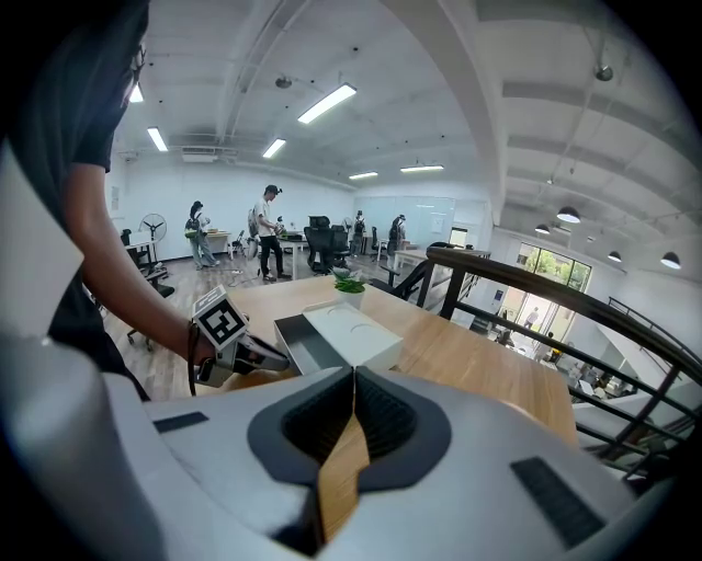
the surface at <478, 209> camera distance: 399 cm
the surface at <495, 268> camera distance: 58 cm
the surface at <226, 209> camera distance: 391 cm
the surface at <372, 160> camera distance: 505 cm
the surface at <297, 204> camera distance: 509 cm
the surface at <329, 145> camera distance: 426 cm
